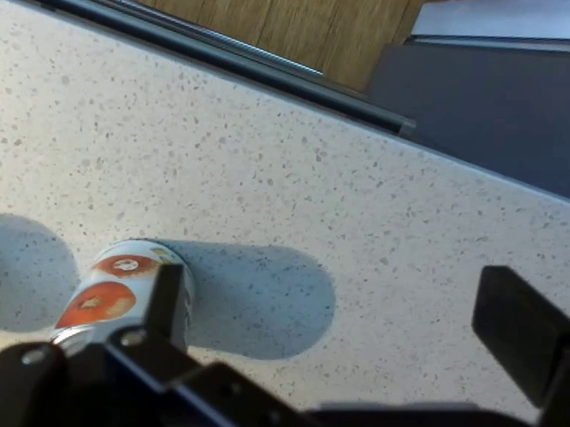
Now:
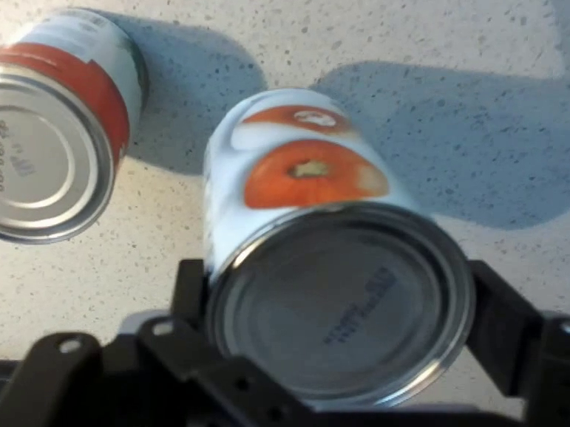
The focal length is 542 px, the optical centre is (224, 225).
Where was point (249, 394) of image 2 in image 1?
on the gripper
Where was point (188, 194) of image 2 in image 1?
hidden
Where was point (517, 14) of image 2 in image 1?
[263, 177]
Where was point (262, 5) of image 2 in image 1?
[51, 192]
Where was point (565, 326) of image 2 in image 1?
on the gripper
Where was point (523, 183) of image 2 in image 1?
[322, 312]
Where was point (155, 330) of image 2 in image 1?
on the gripper
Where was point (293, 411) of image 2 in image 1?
on the gripper
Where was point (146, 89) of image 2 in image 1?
out of view
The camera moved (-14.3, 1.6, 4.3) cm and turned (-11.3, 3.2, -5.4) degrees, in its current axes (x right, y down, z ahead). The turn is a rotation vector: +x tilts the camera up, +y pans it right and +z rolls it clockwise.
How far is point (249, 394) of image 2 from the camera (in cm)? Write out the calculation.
Same point in image 1: it moves with the camera, so can't triangulate
Depth by eye ≈ 9.0 cm
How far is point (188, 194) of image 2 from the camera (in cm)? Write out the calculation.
Same point in image 1: hidden, so can't triangulate
Depth by eye ≈ 34.0 cm
